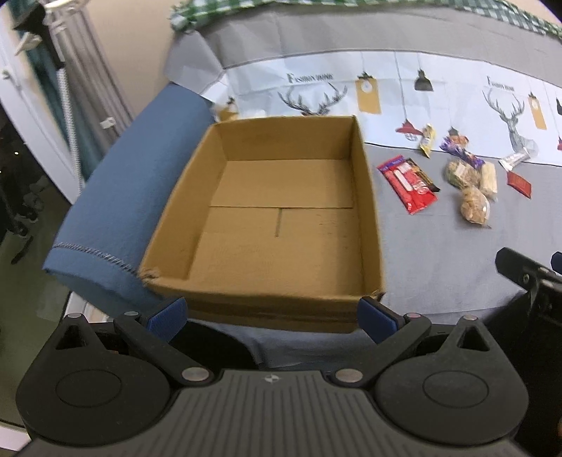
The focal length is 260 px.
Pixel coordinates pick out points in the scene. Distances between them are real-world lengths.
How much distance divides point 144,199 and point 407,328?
0.39 meters

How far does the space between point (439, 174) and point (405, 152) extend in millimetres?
100

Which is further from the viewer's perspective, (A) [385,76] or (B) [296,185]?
(A) [385,76]

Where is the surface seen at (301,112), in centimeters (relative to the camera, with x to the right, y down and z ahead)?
(7.5, -33.8, 66.6)

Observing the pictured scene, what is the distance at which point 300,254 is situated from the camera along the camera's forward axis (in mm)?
395

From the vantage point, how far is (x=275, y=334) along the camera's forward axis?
0.36m

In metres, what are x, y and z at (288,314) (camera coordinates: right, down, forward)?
(0.018, 0.094, 0.299)

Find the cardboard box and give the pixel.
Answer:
(281, 197)

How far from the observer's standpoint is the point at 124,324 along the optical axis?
0.08 m

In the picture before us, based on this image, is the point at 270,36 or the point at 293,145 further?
the point at 270,36

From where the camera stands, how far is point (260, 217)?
452 mm

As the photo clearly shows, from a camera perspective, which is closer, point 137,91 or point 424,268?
point 424,268

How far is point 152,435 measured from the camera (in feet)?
0.12

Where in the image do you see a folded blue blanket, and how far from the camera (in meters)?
(116, 197), 0.352 meters

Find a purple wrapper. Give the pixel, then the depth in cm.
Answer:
(460, 149), 48.4 cm

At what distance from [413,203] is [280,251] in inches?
10.65

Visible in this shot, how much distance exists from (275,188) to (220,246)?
0.15 metres

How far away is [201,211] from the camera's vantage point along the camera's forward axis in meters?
0.46

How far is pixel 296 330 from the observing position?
0.35 m

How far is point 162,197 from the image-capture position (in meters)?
0.39
